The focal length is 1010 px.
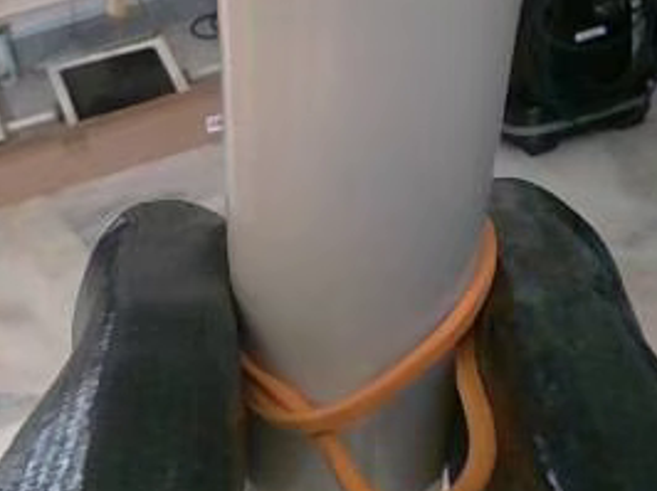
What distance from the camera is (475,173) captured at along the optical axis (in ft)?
0.239

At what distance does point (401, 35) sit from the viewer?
0.064 m

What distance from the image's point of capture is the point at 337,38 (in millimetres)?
64

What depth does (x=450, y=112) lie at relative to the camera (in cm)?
6.8

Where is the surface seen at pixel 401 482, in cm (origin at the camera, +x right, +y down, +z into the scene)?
(0.6, 2.0, 8.5)

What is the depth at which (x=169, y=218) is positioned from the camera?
86 mm

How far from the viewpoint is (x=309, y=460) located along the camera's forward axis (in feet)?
0.274

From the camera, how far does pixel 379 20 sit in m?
0.063

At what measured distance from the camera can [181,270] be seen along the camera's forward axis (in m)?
0.077

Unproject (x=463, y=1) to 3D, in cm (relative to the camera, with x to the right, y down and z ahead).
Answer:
(0.8, -1.6, 6.4)

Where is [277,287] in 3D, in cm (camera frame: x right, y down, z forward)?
(-0.4, 0.3, 7.5)

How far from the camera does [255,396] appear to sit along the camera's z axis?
0.080 meters
